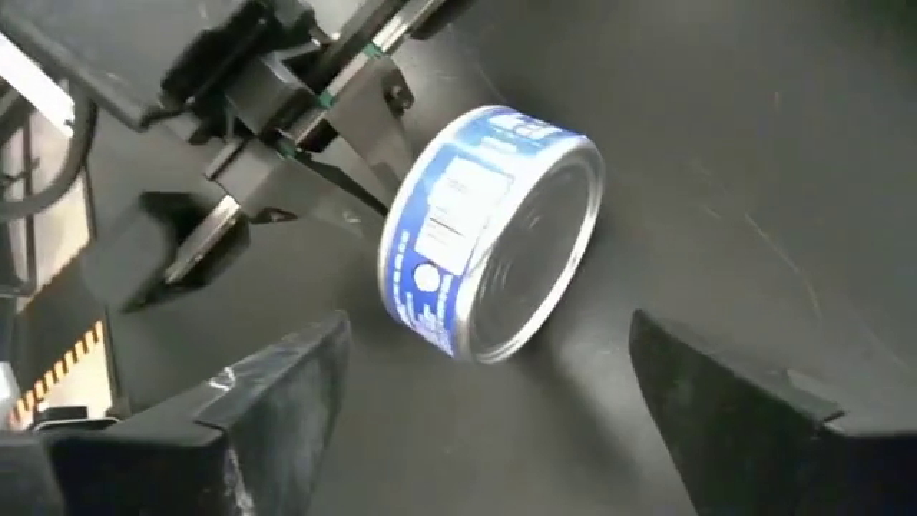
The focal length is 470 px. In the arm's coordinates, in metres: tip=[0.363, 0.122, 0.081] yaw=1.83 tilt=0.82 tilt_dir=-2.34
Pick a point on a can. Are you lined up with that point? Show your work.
Can: at (492, 217)
Spot straight below the gripper: (591, 363)
Error right in the image ≈ -0.003 m
Error up in the image ≈ 0.031 m
Image right, in the arm's axes = (cos(yaw), sin(yaw)) = (cos(1.83), sin(1.83)) = (-0.256, 0.967)
Image up, in the arm's axes = (-sin(yaw), cos(yaw)) = (-0.967, -0.256)
Move = error right * image right + error up * image up = -0.003 * (-0.256, 0.967) + 0.031 * (-0.967, -0.256) = (-0.029, -0.011) m
Goal = tip + move = (0.363, 0.122) + (-0.029, -0.011) = (0.334, 0.111) m
Distance to move = sqrt((-0.029)^2 + (-0.011)^2) = 0.031 m
Lined up (within 0.02 m)? 0.031 >= 0.02, so no
